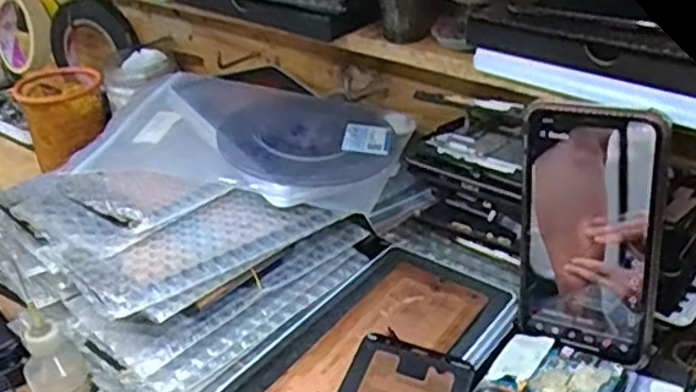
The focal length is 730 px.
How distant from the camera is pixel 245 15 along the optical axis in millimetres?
520

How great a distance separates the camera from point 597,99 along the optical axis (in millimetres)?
375

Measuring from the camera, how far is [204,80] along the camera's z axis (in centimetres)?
56.8

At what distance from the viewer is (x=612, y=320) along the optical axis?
0.41m

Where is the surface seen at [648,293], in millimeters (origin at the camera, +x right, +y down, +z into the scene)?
(164, 53, 398)

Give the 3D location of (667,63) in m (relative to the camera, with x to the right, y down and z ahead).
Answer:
(0.157, -0.066, 0.360)

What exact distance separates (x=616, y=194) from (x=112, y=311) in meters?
0.28

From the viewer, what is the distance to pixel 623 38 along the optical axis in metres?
0.38

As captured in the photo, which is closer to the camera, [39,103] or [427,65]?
[427,65]

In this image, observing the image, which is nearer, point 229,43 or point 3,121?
point 229,43

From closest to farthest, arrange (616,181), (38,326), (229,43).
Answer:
(616,181), (38,326), (229,43)

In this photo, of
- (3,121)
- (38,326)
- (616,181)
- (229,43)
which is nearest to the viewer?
(616,181)

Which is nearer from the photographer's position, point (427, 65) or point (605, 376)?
point (605, 376)

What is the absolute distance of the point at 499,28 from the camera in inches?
16.38

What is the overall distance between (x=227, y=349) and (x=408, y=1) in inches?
9.62

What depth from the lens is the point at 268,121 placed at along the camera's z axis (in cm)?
49.9

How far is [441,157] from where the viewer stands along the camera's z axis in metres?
0.47

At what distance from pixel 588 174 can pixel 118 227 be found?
273 mm

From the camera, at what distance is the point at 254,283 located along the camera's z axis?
17.57 inches

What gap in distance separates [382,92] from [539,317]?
221 mm

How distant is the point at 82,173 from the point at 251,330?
15.3cm

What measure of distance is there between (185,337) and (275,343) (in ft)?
0.17

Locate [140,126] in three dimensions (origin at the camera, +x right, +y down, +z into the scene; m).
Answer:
(-0.145, -0.048, 0.508)
